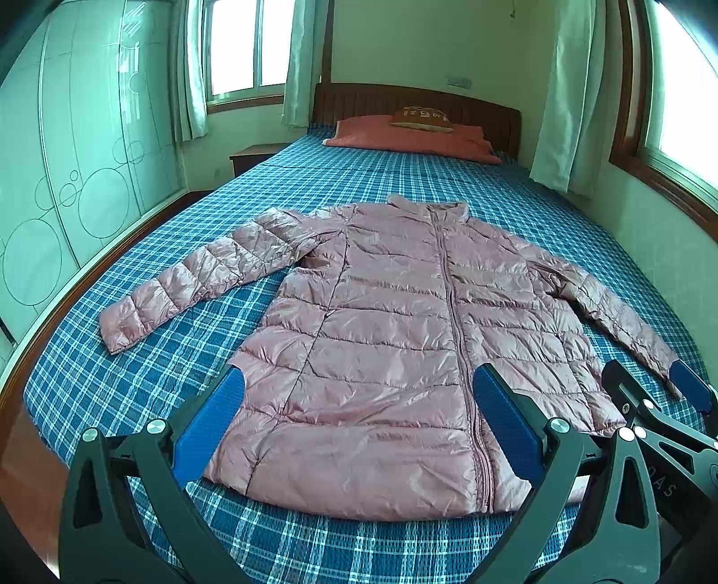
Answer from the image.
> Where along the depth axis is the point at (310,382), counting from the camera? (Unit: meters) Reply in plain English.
Maybe 0.305 m.
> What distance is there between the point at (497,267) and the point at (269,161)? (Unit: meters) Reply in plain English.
Estimated: 1.029 m.
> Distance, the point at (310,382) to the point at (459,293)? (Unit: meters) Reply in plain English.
Roughly 0.262 m in a straight line.
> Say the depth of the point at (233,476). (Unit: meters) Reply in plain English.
Approximately 0.206 m.
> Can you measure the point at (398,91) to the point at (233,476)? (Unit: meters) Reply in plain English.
About 2.042 m apart.
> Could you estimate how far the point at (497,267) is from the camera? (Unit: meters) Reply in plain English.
Estimated at 0.471 m.
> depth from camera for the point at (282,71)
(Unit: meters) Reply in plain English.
It's about 1.623 m away.
